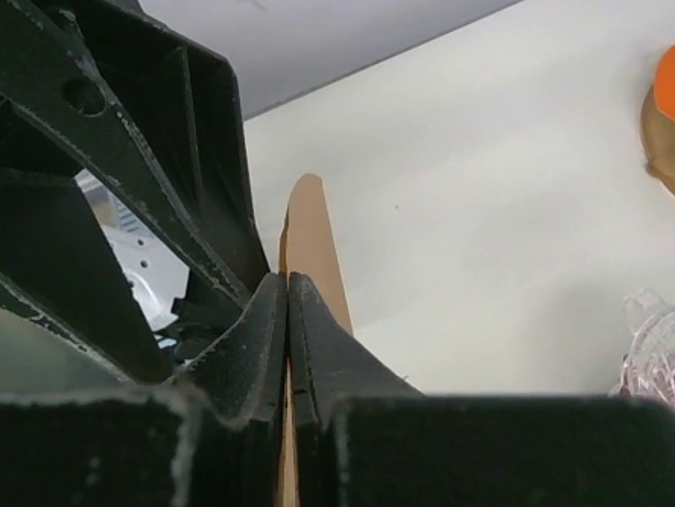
Find the distance between point (602, 314) and the camera. Report lengths in centimeters.
56.1
Find the distance between point (672, 325) and the camera. Report lengths in centimeters.
35.5
Find the distance between point (631, 40) and the camera. Report lengths in centimeters.
69.8
Find the distance between point (462, 372) and the camera. Report lengths in centimeters.
55.4
Find the distance between point (137, 361) and the camera. Report lengths in centimeters.
17.8
Find the distance between point (627, 111) and the camera. Report lengths in centimeters.
65.5
